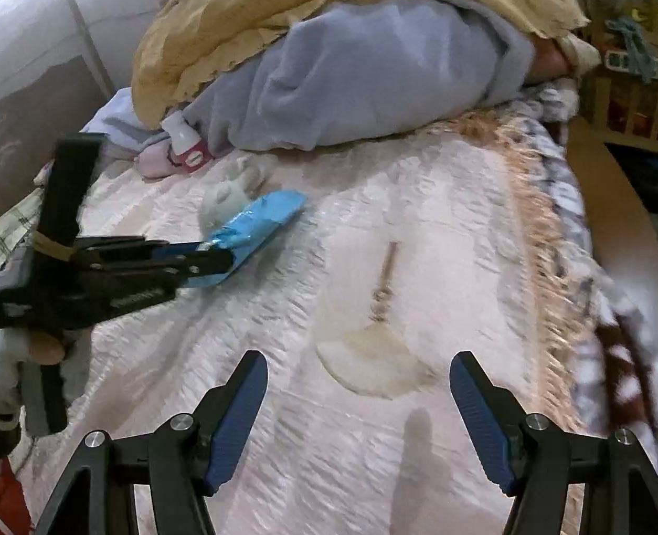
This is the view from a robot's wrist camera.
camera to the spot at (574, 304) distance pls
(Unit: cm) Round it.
13
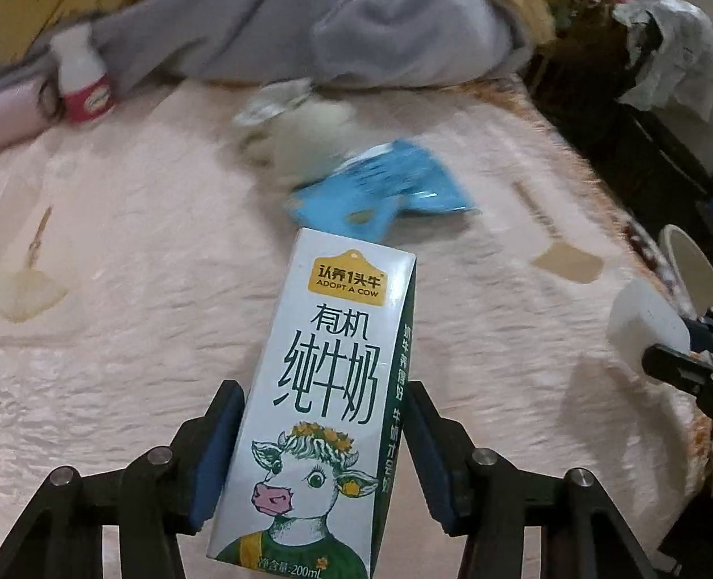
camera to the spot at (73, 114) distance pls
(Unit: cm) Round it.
22
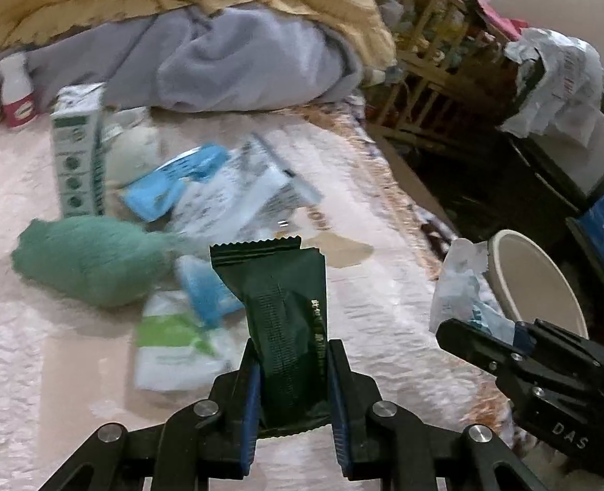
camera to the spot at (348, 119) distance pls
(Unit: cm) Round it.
42
